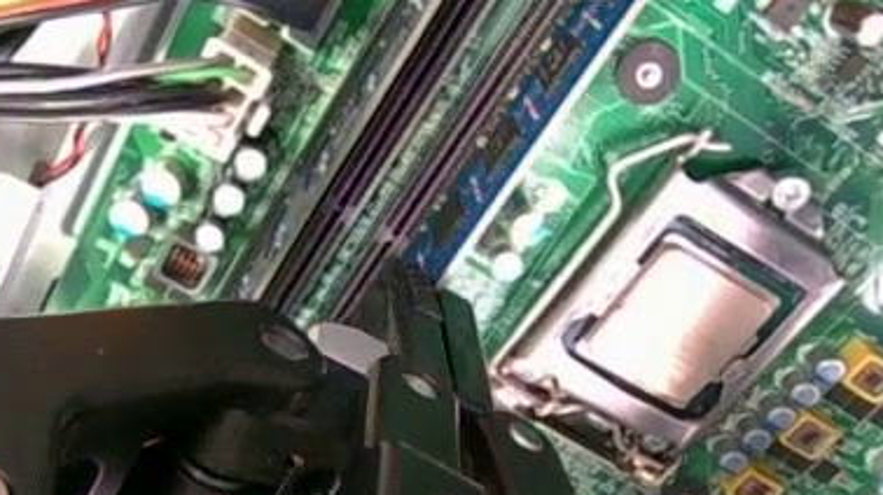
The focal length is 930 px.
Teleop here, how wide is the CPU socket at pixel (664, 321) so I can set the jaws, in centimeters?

Around 6.5 centimeters.

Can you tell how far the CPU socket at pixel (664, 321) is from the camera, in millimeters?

Around 196 millimeters.

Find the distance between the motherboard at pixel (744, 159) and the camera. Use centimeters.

Around 18.1 centimeters.

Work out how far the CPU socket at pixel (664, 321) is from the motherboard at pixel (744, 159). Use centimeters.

Around 3.6 centimeters.

